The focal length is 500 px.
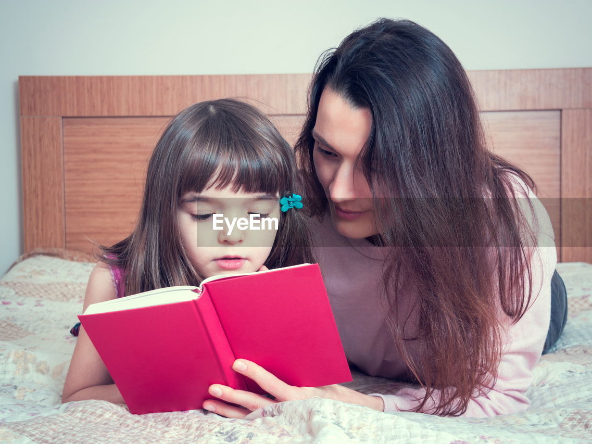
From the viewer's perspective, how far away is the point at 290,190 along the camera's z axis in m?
1.01

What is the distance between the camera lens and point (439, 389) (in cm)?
88

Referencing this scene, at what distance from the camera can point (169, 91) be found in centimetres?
221

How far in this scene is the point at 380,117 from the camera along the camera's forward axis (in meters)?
0.81

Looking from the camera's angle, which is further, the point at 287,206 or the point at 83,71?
the point at 83,71

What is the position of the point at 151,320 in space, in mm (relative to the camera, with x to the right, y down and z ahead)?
(-190, 130, 662)

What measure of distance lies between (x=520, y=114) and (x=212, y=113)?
1.74m

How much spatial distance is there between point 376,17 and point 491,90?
596mm

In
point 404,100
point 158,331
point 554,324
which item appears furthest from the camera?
point 554,324

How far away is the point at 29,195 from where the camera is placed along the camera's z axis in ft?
7.30

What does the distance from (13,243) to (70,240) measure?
288mm

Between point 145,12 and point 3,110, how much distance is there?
78cm

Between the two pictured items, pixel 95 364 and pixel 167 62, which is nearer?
pixel 95 364

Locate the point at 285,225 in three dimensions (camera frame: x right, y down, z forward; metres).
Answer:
(-0.02, 0.01, 1.03)

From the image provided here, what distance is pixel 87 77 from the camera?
2201mm

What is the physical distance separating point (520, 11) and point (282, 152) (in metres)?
1.75

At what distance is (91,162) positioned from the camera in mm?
2232

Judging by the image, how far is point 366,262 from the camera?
42.4 inches

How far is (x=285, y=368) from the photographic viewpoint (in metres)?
0.76

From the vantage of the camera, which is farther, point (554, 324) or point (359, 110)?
point (554, 324)

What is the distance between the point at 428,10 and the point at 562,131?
796 millimetres

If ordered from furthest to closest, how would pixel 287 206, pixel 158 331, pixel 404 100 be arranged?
pixel 287 206 → pixel 404 100 → pixel 158 331

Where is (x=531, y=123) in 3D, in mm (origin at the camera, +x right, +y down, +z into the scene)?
(1048, -441, 2243)
